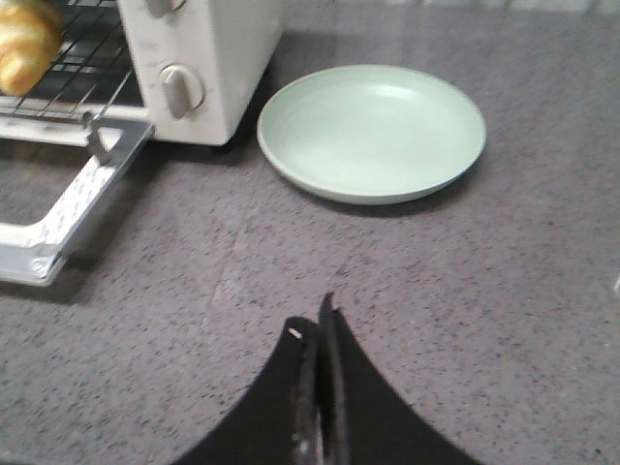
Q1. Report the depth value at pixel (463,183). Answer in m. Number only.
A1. 0.403

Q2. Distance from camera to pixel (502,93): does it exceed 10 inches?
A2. Yes

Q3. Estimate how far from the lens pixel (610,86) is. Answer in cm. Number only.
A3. 51.1

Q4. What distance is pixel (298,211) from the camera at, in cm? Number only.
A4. 38.2

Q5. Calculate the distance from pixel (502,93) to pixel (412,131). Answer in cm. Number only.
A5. 13.1

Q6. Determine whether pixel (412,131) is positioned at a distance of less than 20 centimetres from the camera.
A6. No

